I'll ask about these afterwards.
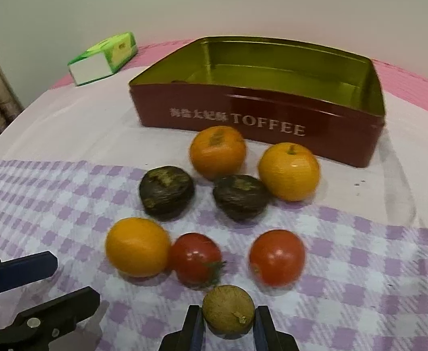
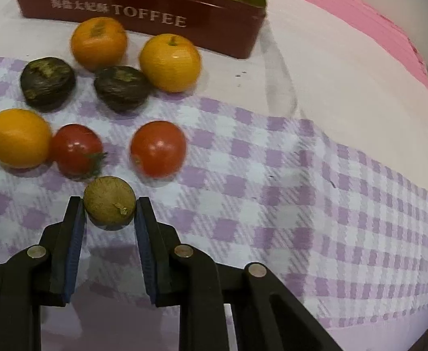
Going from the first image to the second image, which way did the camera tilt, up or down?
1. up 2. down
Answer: 2.
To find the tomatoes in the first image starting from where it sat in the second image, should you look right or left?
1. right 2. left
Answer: 1.
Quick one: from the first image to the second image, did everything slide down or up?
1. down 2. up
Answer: 2.
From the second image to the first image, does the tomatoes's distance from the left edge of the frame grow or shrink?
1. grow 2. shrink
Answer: 1.
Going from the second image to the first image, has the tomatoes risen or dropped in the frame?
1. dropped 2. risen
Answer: 1.
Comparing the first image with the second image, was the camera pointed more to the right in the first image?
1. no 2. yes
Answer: 1.
